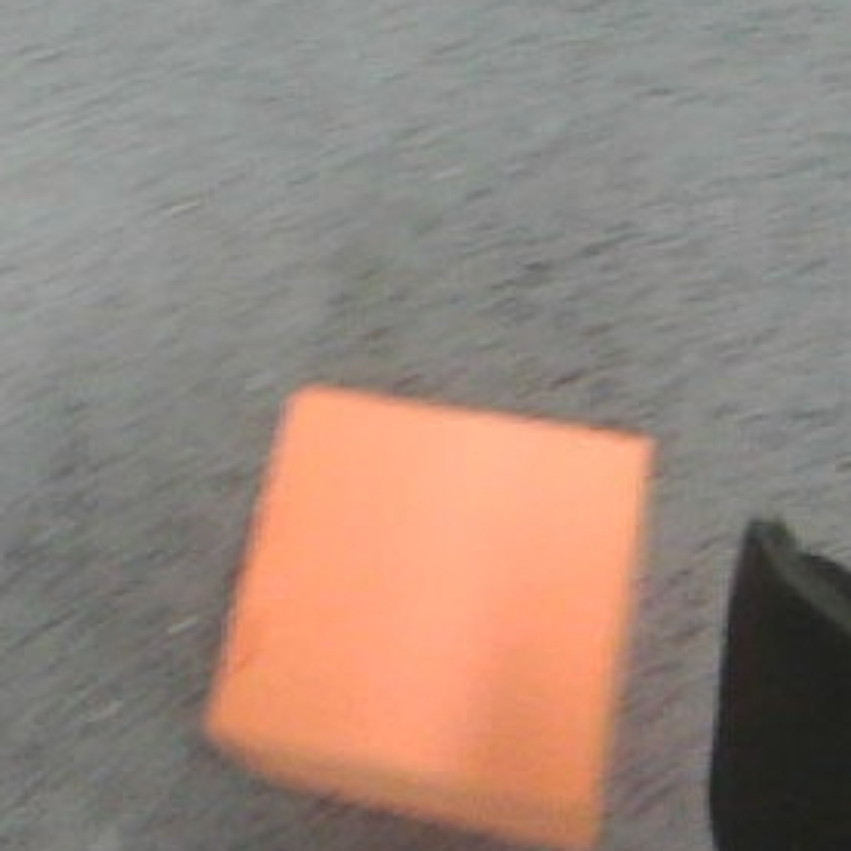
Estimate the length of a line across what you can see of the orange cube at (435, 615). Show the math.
True size ≈ 6.3 cm
Endpoints: (239, 585), (627, 646)
Apparent size = √((627 − 239)² + (646 − 585)²) = 393 px
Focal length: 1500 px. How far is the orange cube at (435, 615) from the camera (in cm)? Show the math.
Depth = focal length × true size / apparent size = 1500 × 6.3 / 393 = 24.0 cm
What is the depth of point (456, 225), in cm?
34.0
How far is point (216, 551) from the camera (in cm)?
32.1
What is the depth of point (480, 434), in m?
0.254
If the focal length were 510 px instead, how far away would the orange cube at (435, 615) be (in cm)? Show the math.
Depth = focal length × true size / apparent size = 510 × 6.3 / 393 = 8.2 cm
